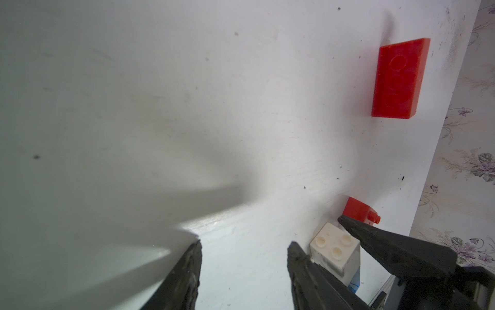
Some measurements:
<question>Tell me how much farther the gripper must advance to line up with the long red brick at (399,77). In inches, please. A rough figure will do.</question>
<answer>5 in</answer>
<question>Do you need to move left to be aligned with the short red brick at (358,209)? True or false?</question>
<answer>False</answer>
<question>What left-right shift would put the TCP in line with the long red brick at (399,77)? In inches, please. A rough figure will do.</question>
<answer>Right: 6 in</answer>
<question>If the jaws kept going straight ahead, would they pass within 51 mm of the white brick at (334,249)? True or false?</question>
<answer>False</answer>
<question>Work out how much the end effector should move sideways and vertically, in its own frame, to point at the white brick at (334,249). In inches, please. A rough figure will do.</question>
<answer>Right: 3 in and down: 2 in</answer>
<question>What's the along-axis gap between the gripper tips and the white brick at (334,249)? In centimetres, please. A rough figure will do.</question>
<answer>4 cm</answer>
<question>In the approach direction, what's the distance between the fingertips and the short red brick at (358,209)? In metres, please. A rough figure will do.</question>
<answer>0.09 m</answer>
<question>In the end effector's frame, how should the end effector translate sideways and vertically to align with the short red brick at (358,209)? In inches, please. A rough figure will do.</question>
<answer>Right: 5 in and down: 2 in</answer>
